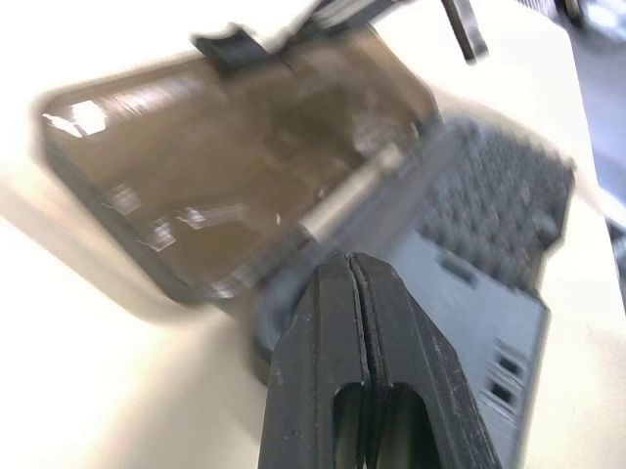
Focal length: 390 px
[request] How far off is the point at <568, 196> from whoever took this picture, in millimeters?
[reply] 210 mm
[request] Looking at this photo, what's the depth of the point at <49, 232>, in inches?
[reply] 4.5 in
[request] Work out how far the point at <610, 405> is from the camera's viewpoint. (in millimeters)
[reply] 152 mm
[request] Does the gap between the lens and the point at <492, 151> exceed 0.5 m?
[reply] nope
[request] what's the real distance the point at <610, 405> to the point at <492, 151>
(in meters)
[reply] 0.141 m
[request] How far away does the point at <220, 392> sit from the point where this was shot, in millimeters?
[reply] 101 mm
